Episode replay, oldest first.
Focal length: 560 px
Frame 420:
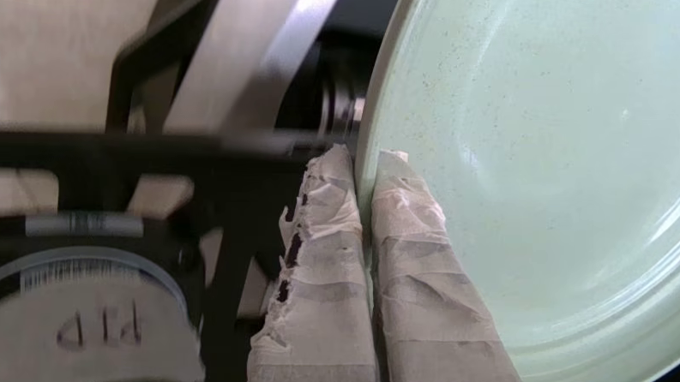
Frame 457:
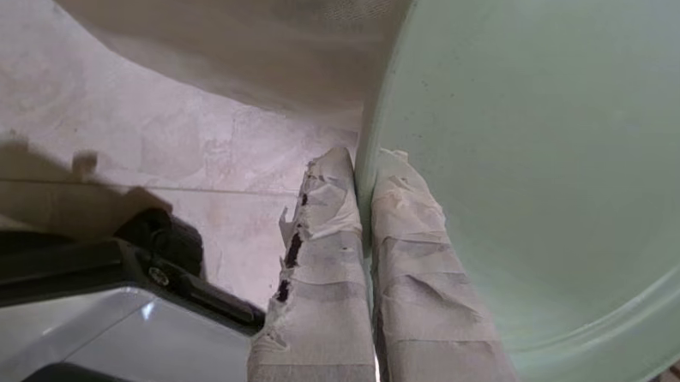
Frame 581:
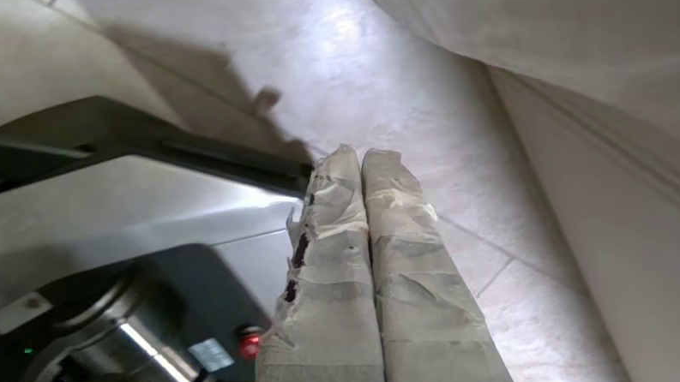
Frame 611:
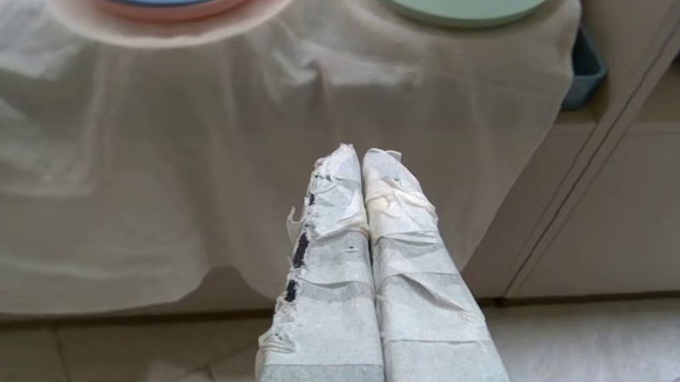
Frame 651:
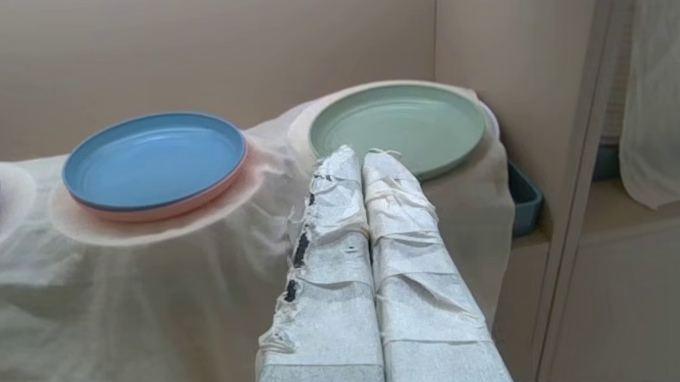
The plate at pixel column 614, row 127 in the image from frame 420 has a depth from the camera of 8.1 inches.
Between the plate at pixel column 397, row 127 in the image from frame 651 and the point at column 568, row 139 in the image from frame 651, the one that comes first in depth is the point at column 568, row 139 in the image from frame 651.
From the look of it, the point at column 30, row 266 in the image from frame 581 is 17.4 inches from the camera.
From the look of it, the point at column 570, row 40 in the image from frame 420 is 7.1 inches from the camera.
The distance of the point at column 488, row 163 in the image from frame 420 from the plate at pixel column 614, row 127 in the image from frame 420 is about 2.1 inches.
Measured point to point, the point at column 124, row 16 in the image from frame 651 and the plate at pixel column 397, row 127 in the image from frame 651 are 15.6 inches apart.
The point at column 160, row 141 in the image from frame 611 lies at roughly 19.0 inches from the camera.
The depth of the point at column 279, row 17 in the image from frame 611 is 19.6 inches.
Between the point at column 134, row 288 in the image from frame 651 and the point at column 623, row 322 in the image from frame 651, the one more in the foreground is the point at column 134, row 288 in the image from frame 651.
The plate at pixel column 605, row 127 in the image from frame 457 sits 7.1 inches from the camera.
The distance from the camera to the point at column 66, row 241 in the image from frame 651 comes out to 21.0 inches.
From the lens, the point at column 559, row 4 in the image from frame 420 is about 6.7 inches away.
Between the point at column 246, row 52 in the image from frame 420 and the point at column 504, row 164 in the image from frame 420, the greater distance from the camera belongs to the point at column 246, row 52 in the image from frame 420.
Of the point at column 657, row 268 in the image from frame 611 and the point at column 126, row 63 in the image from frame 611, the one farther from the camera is the point at column 657, row 268 in the image from frame 611.
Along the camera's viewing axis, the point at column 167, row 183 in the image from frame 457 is 27.6 inches out.
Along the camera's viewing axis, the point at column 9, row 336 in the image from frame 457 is 16.7 inches out.
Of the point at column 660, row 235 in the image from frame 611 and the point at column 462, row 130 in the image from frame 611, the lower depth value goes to the point at column 462, row 130 in the image from frame 611.
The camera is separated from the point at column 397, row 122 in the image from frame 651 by 27.0 inches.
